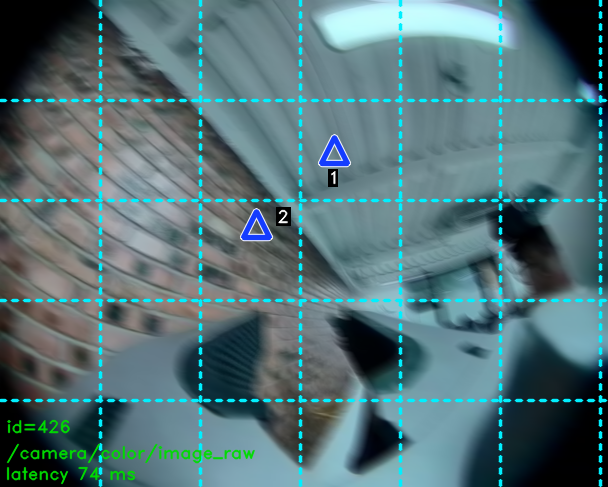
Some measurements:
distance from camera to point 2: 686 mm
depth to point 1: 1090 mm
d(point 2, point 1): 945 mm
